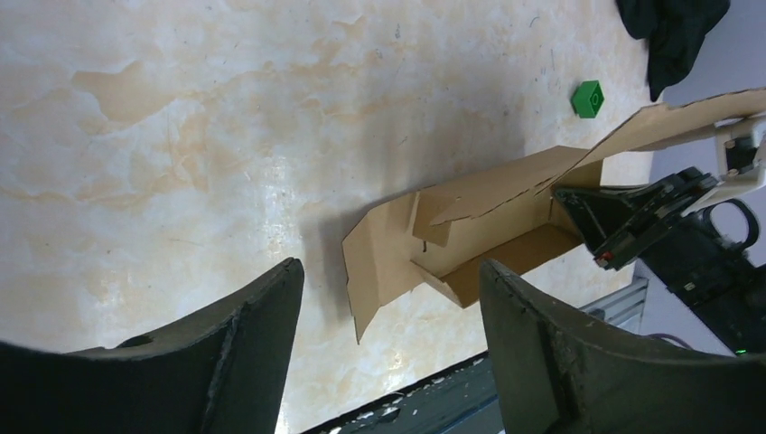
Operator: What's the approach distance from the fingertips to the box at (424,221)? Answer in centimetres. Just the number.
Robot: 11.7
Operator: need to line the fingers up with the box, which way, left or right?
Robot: right
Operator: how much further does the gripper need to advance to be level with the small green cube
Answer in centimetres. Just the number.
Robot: 32.0
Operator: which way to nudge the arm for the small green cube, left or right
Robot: right
